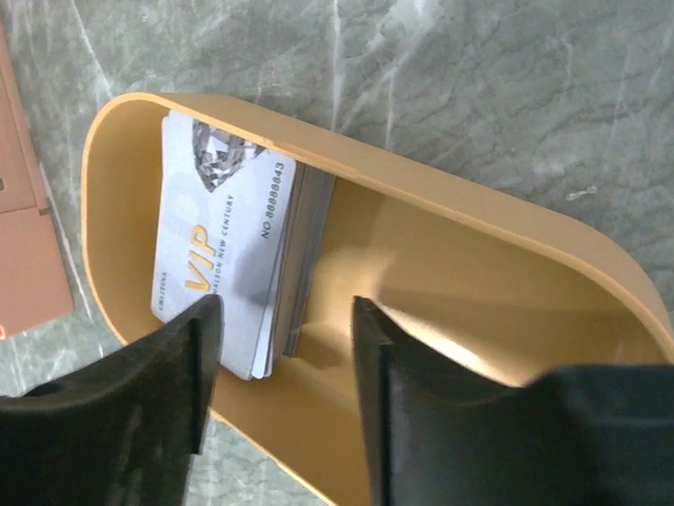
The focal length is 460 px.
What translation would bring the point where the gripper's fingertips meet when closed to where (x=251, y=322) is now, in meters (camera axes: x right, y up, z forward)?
(-0.014, -0.006, 0.010)

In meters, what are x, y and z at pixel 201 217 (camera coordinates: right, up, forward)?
(-0.047, 0.012, 0.156)

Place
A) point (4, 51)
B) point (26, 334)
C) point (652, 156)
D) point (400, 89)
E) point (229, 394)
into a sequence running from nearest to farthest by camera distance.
point (652, 156) < point (400, 89) < point (229, 394) < point (4, 51) < point (26, 334)

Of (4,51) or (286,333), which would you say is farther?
(4,51)

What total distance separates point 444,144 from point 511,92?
0.89 inches

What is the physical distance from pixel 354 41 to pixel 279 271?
77 millimetres

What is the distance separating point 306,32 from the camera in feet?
0.50

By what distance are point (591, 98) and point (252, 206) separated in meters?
0.10

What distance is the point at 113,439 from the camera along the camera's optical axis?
6.5 centimetres

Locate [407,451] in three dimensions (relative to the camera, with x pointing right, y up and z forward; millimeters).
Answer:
(11, -32, 75)

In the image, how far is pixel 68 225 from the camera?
0.837ft

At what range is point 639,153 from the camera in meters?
0.12

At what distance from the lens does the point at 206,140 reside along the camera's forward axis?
0.469 ft

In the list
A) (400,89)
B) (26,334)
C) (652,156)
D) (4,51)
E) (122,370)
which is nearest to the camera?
(122,370)

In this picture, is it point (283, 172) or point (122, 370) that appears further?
point (283, 172)

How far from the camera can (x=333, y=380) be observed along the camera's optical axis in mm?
179

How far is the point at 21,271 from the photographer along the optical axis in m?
0.25

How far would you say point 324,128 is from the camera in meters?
0.16

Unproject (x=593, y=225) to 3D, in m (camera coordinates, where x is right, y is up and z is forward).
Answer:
(0.068, 0.008, 0.127)

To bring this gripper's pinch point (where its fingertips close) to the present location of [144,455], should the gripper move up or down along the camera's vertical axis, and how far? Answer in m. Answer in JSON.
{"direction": "down", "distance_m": 0.018}

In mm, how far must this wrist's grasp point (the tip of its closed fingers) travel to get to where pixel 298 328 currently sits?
32

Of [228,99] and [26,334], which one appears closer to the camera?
[228,99]

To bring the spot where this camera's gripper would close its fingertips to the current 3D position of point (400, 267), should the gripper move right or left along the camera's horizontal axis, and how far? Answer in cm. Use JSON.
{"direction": "right", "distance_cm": 3.8}

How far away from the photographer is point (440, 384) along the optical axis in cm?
7.6

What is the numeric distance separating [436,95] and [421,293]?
0.06 metres

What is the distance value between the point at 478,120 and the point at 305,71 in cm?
6.0

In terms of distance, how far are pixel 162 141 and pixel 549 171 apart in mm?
124
